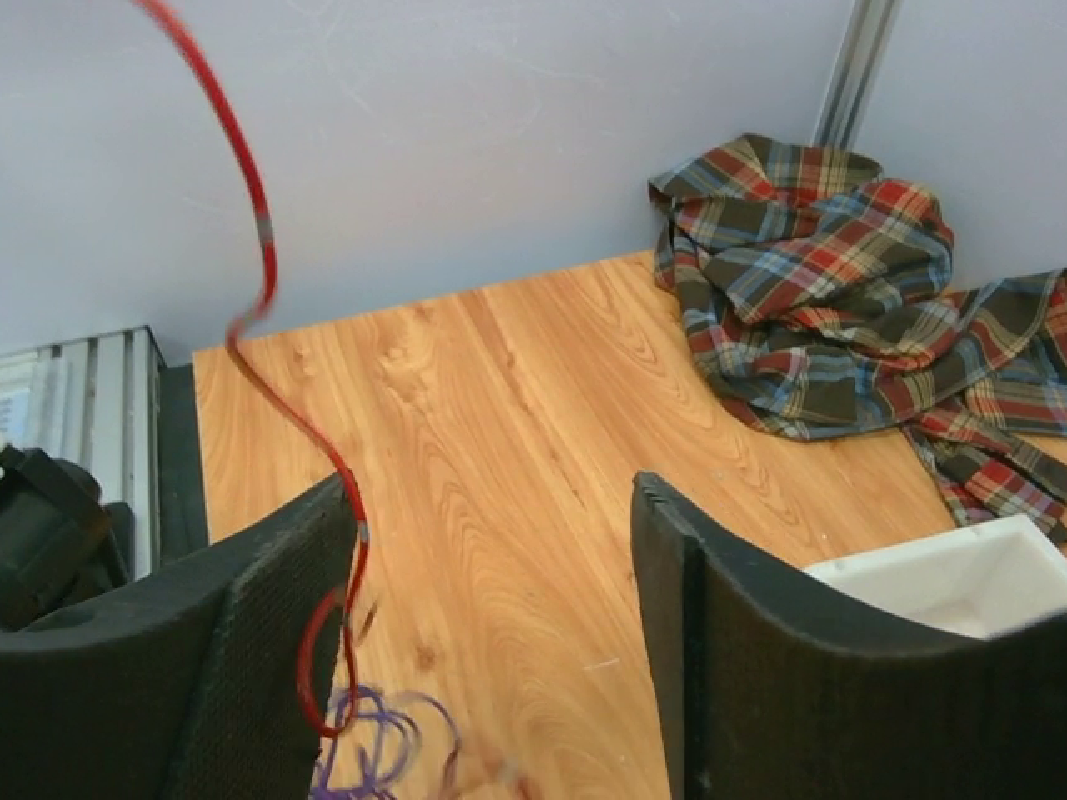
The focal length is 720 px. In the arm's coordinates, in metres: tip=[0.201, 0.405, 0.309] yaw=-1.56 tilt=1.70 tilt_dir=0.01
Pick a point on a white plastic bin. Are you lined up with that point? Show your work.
White plastic bin: pixel (981, 579)
Going straight down, the gripper lands: below the image
Gap right in the image ≈ 0.291 m
Gap up in the image ≈ 0.150 m
Image right, in the arm's axes = (cos(yaw), sin(yaw)) = (cos(-1.56), sin(-1.56)) = (0.011, -1.000)
Image up, in the arm's axes = (-sin(yaw), cos(yaw)) = (1.000, 0.011)
Move = gap right * image right + gap up * image up = 0.291 * (0.011, -1.000) + 0.150 * (1.000, 0.011) = (0.153, -0.289) m
Target = tip + move = (0.201, 0.405) + (0.153, -0.289) = (0.354, 0.116) m
Distance to move = sqrt(0.153^2 + (-0.289)^2) = 0.327 m
Lined up (within 0.02 m)? 0.327 >= 0.02, so no
